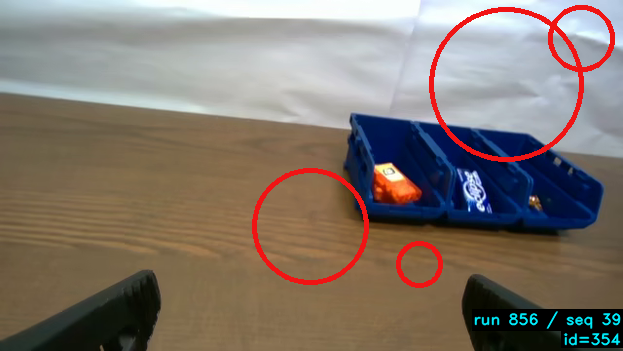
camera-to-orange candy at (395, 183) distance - 391 millimetres.
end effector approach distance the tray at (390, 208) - 252 millimetres.
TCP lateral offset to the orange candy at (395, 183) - 94 millimetres right.
